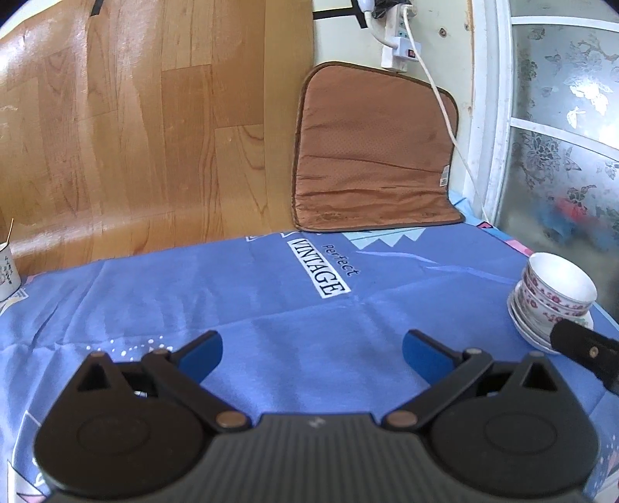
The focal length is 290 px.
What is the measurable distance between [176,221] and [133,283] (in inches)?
6.83

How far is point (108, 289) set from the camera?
1.088ft

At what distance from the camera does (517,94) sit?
1.524 ft

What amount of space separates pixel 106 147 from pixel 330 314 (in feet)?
1.58

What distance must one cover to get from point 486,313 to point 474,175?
1.615ft

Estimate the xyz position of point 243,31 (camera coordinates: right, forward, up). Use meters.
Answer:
(-0.125, 0.360, 0.399)

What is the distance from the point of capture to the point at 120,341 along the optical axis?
0.25m

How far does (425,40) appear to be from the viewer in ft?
1.49

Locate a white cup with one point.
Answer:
[6, 275]

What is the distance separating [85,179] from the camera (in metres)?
0.39

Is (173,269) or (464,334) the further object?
(173,269)

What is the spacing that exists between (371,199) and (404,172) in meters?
0.10

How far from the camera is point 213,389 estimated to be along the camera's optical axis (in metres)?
0.21

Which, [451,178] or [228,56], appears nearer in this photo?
[228,56]

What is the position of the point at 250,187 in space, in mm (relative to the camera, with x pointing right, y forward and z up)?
(-123, 516, 145)

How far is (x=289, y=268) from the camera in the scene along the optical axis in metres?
0.38

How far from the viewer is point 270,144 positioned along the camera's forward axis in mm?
488

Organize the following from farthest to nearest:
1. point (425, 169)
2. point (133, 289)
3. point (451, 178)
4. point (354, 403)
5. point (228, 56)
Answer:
point (451, 178) > point (425, 169) > point (228, 56) > point (133, 289) > point (354, 403)
